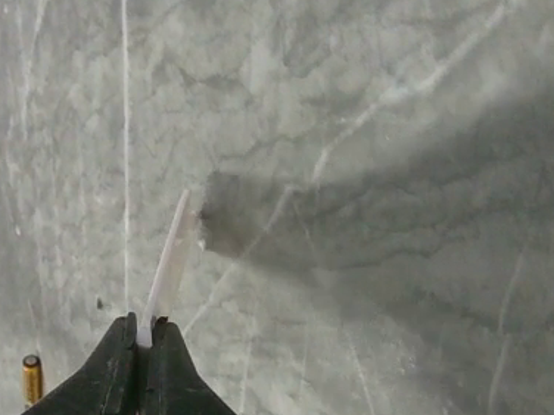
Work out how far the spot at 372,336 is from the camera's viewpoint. 5.4 inches
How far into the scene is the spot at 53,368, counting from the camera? 13.4 inches
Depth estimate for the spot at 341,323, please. 5.7 inches
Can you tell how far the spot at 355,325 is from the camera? 5.6 inches
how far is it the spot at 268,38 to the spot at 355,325 2.6 inches
